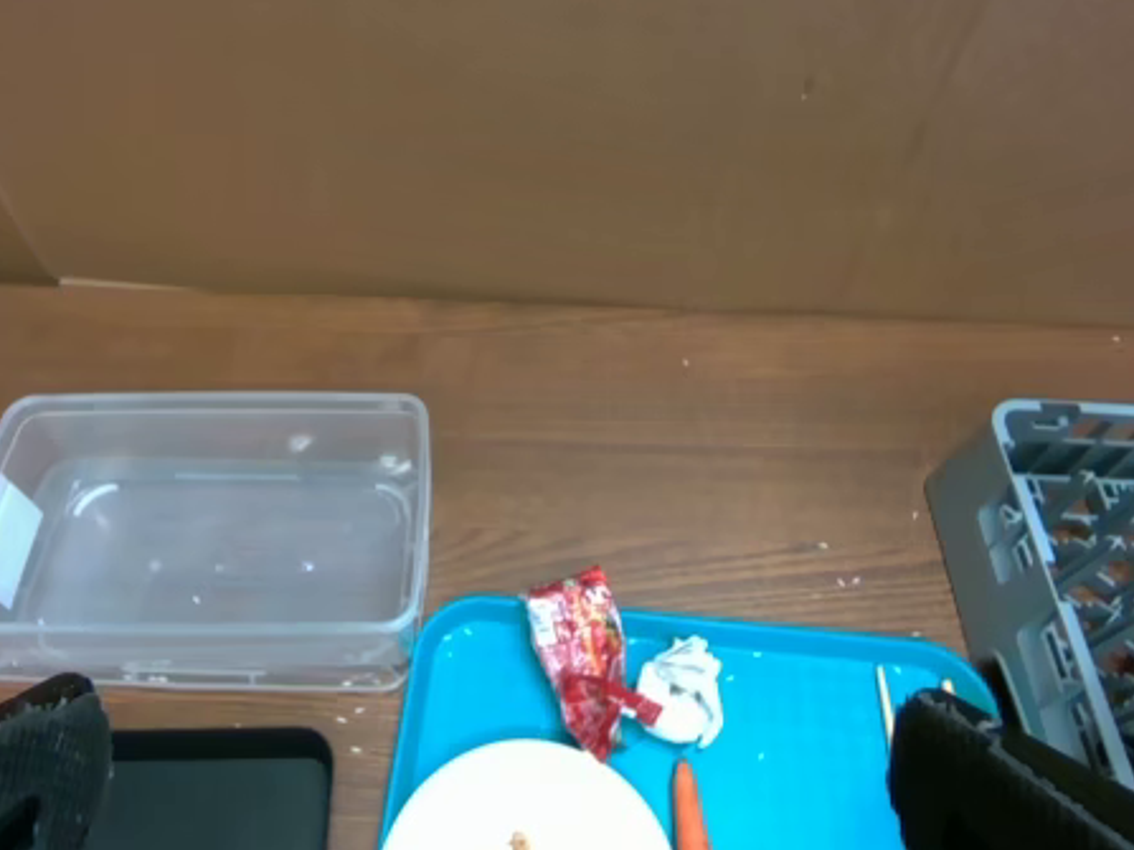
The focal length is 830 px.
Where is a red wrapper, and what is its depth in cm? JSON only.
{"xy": [577, 622], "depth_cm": 59.1}
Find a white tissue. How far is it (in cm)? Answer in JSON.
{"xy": [678, 681], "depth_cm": 55.8}
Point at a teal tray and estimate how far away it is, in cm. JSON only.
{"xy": [795, 762], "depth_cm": 56.0}
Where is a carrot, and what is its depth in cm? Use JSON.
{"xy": [688, 825], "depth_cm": 52.6}
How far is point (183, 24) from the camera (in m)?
0.612
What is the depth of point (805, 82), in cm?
61.3
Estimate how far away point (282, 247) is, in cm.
78.6
